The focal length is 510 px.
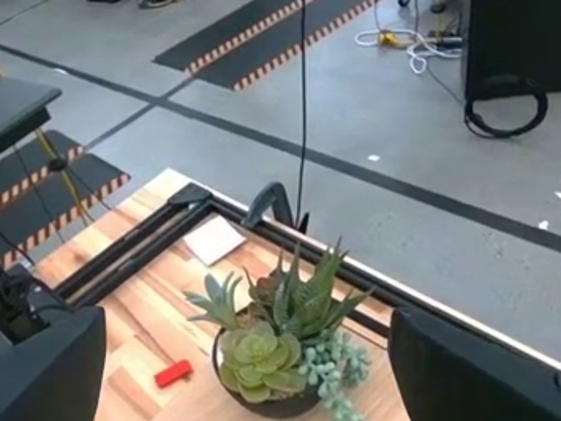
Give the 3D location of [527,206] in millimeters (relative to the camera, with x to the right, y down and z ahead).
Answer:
(860, -9, 1967)

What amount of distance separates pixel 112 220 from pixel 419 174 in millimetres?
1549

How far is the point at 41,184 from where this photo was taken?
2642 millimetres

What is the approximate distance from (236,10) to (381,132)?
2141mm

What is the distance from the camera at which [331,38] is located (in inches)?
131.93

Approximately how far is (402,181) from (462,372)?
2.155 metres

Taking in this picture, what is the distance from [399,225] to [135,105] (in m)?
1.944

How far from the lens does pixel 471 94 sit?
7.608 ft

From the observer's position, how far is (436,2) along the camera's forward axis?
3179mm

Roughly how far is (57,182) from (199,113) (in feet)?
2.917

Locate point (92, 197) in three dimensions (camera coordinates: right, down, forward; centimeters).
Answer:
(-94.8, -7.0, 250.1)

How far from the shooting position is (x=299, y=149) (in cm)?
249.9

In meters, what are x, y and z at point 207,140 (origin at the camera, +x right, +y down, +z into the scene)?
(-0.390, -0.370, 2.722)

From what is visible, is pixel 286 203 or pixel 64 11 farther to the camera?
pixel 64 11

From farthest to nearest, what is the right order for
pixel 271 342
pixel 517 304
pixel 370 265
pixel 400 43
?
1. pixel 400 43
2. pixel 370 265
3. pixel 517 304
4. pixel 271 342

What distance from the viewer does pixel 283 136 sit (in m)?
2.618

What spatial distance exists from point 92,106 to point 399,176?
210.3 cm

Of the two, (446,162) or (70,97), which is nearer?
(446,162)

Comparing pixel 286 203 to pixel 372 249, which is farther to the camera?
pixel 372 249

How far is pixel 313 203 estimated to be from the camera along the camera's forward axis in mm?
2187

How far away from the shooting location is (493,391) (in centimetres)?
7.9

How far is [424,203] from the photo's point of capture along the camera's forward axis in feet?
6.782

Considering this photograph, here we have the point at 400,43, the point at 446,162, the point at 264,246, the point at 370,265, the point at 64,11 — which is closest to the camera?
the point at 264,246
